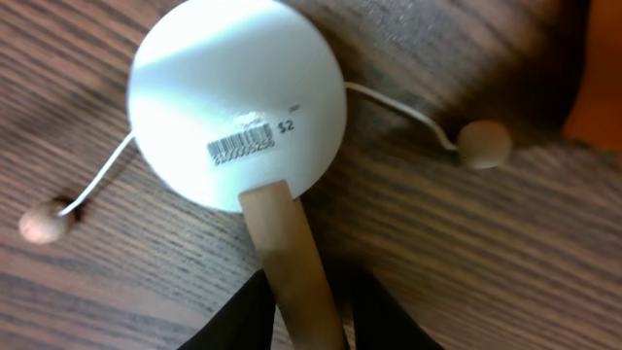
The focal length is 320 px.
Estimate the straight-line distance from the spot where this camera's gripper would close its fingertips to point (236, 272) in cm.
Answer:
2.3

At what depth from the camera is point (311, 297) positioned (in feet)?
0.260

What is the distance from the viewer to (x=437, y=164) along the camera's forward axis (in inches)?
3.38

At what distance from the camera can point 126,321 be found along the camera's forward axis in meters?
0.105

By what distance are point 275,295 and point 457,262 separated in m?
0.055

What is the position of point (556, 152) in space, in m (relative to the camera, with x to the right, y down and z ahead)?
(0.067, -0.006, 0.084)

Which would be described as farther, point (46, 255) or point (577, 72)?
point (46, 255)

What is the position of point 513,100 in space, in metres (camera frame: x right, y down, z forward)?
(0.053, -0.019, 0.080)

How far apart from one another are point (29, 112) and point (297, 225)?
79 mm

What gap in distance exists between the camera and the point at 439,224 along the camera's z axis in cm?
9.1

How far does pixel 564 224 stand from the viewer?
90mm

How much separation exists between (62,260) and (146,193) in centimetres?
3.8

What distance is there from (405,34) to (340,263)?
6.6 centimetres

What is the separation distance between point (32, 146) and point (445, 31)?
11.4cm

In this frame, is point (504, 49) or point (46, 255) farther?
point (46, 255)

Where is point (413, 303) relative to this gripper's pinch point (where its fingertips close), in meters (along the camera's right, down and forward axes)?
(0.034, 0.006, 0.005)

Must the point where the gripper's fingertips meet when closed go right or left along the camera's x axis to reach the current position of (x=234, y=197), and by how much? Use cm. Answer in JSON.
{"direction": "left", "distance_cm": 1.8}

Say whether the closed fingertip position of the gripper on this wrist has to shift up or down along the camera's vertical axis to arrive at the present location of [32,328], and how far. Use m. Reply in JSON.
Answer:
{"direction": "down", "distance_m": 0.018}

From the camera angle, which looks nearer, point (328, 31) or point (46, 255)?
point (328, 31)

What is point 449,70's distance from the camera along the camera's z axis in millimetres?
79

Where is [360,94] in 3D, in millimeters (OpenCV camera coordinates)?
(13, -20, 81)

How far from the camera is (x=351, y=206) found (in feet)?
0.295

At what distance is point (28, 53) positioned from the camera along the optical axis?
0.080 m

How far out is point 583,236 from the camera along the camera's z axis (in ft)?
0.300
